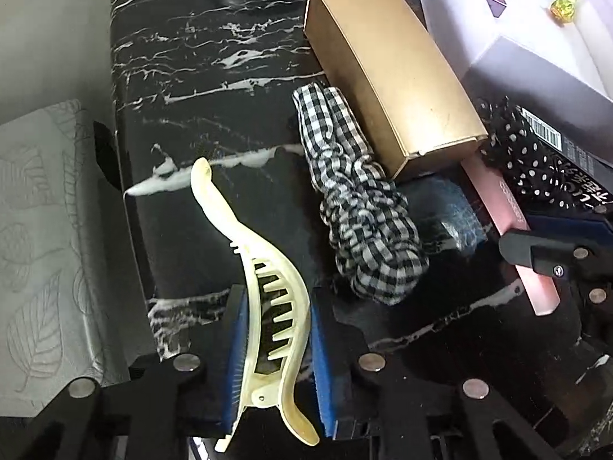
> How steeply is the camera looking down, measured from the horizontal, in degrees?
74
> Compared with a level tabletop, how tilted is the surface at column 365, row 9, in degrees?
2
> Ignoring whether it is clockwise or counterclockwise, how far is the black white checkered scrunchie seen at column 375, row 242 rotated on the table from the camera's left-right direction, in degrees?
74
